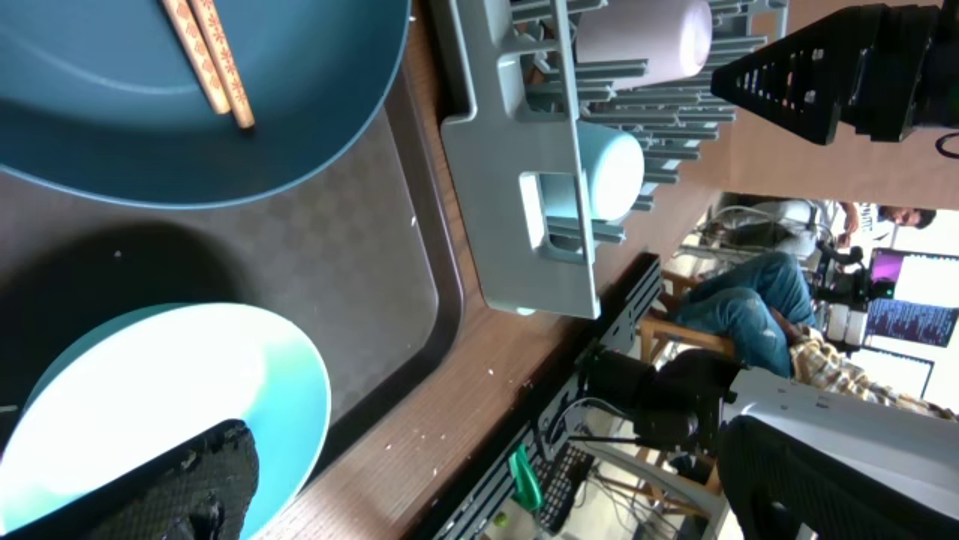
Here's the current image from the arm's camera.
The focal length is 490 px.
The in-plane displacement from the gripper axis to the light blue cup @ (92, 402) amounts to 16.3 cm left and 6.6 cm down.
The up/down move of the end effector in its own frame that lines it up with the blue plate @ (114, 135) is 3.7 cm up.
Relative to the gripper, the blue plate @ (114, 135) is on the left.
